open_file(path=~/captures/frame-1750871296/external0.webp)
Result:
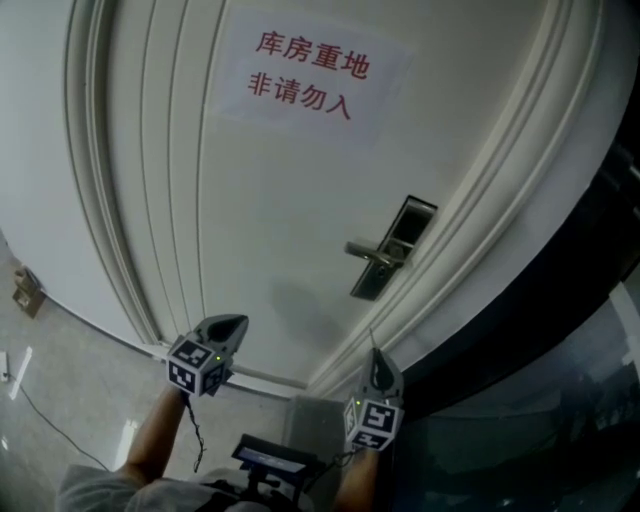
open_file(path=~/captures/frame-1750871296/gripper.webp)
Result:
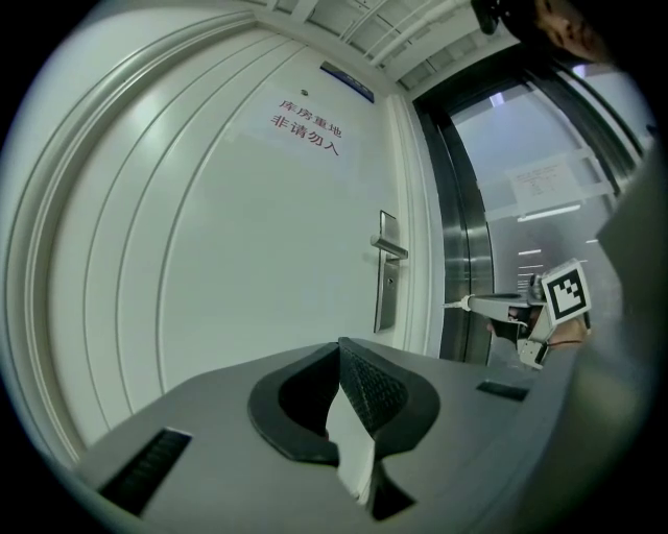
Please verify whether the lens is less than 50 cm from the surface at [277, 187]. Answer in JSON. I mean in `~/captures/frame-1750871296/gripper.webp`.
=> {"estimate": true}
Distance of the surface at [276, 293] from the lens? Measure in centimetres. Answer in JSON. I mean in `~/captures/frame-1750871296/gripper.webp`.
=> {"estimate_cm": 26.2}
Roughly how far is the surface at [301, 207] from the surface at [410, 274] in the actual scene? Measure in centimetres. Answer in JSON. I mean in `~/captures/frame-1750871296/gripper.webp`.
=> {"estimate_cm": 35.3}
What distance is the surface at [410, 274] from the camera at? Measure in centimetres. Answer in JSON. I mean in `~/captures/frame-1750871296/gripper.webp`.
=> {"estimate_cm": 43.9}
